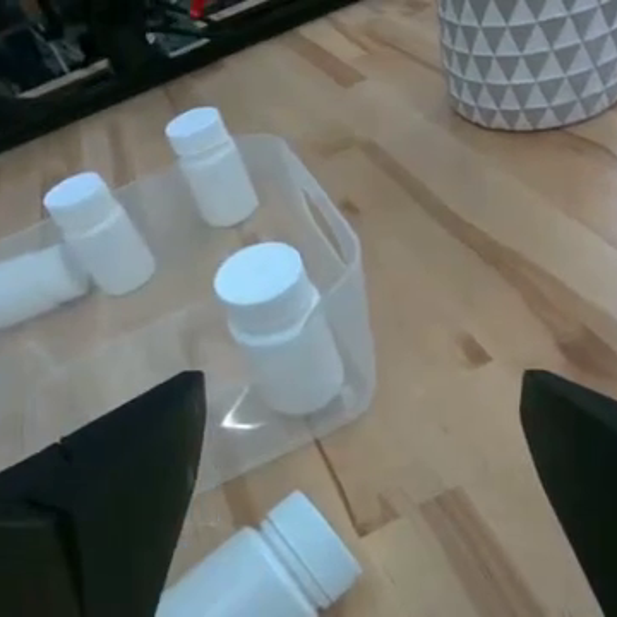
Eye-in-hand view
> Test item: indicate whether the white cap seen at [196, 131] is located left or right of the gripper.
Left for the white cap seen at [196, 131].
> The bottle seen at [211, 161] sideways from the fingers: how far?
About 0.082 metres to the left, I think.
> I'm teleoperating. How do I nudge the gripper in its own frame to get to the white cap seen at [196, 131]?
Measured from the fingertips in the tool frame, the white cap seen at [196, 131] lies 0.089 metres to the left, 0.035 metres up and 0.259 metres forward.
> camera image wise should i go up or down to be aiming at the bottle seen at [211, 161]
Go up to aim at the bottle seen at [211, 161].
